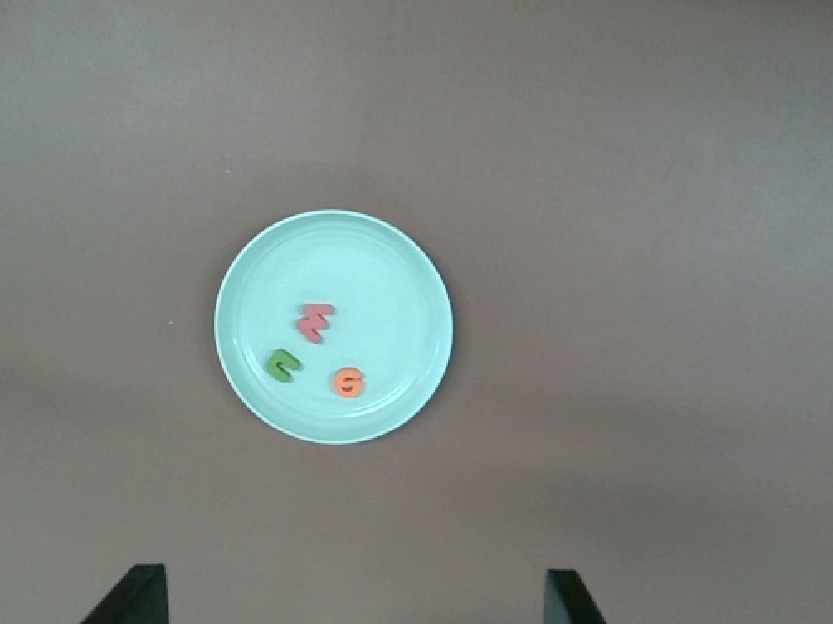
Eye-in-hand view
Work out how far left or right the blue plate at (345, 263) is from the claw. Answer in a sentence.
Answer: Centering the tool tip on the blue plate at (345, 263) calls for a sideways translation of 3.4cm to the left.
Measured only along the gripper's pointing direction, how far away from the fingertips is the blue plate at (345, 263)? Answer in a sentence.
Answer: To be level with the blue plate at (345, 263), the gripper must still advance 39.2cm.
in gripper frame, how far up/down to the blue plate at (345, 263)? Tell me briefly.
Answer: You'd move 8.8cm up.
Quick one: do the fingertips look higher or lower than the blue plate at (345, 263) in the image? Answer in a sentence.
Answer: In the image, the fingertips appear lower than the blue plate at (345, 263).
